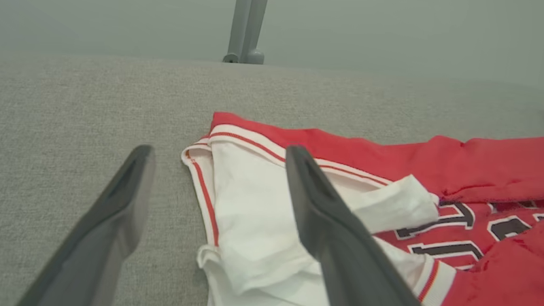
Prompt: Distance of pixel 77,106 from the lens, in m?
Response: Estimated at 0.265 m.

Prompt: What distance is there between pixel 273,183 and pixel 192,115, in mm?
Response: Around 110 mm, point to point.

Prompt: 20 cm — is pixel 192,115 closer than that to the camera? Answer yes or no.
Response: No.

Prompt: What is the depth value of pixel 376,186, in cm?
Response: It's roughly 24.2 cm from the lens.

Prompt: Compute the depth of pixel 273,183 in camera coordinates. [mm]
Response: 230 mm, roughly.

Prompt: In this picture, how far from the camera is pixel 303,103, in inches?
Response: Close to 14.1 in.

